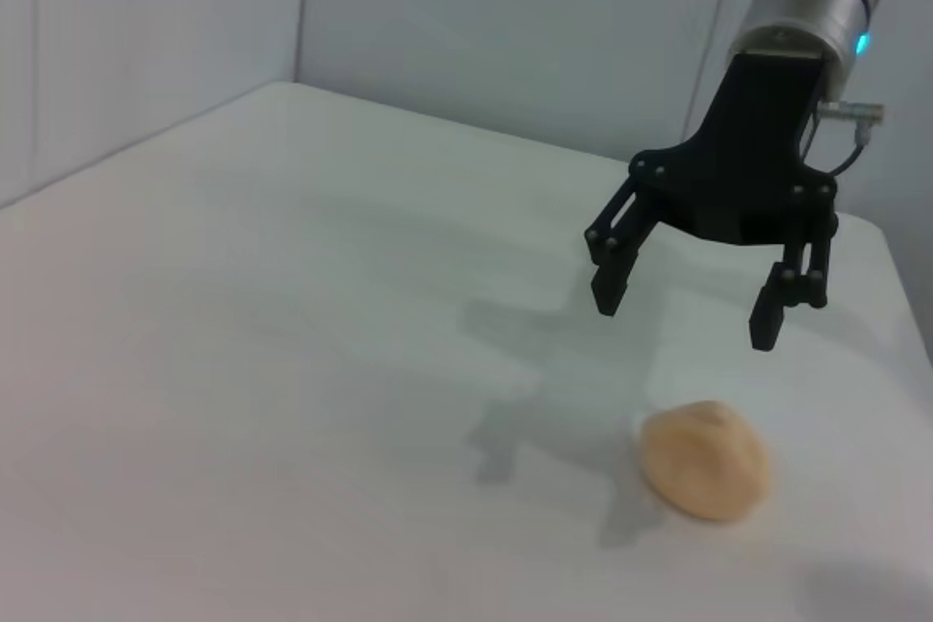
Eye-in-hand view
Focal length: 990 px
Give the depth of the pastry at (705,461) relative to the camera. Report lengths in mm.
about 455 mm
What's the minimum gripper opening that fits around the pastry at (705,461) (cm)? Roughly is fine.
about 6 cm
